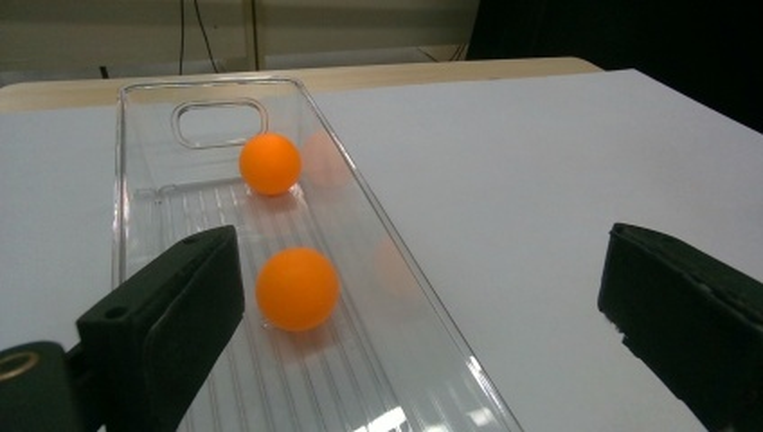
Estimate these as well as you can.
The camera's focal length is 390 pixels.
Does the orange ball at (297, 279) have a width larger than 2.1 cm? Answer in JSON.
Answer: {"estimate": true}
